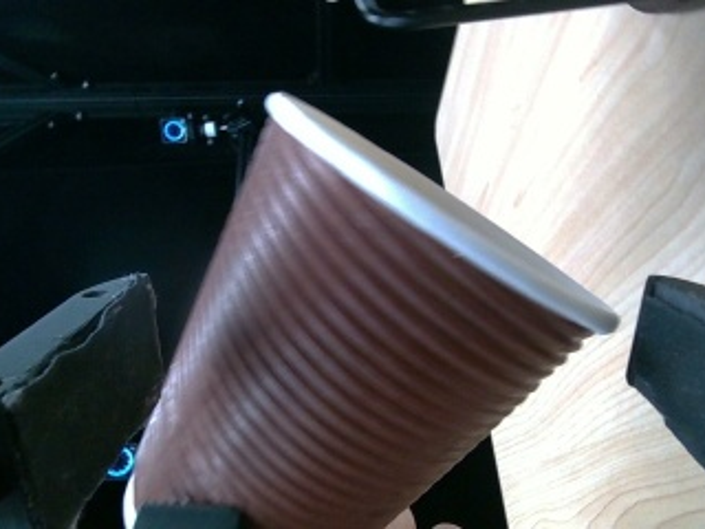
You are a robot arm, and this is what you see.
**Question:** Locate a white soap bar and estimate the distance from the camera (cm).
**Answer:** I can't find the white soap bar in this picture.

